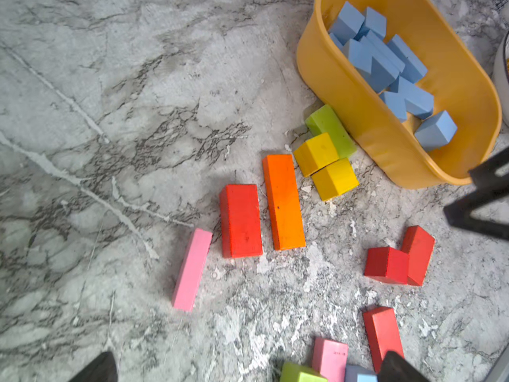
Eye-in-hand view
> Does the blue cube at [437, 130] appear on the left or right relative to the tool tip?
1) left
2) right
2) right
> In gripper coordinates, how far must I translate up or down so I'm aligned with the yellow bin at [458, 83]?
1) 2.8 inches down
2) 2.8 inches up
2) 2.8 inches up
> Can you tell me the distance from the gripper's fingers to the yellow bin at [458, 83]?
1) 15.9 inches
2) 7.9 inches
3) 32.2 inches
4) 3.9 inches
1) 15.9 inches
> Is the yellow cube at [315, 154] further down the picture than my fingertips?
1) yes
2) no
2) no
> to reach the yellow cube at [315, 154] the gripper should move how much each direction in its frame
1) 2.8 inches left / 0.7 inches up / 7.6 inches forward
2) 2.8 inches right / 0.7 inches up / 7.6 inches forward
2) 2.8 inches right / 0.7 inches up / 7.6 inches forward
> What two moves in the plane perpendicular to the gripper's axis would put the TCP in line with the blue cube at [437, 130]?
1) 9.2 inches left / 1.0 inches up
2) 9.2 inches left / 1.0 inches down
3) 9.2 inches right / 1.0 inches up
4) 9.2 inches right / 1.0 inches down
3) 9.2 inches right / 1.0 inches up
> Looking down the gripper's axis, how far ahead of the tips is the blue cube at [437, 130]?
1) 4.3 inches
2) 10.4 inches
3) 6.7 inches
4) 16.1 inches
2) 10.4 inches
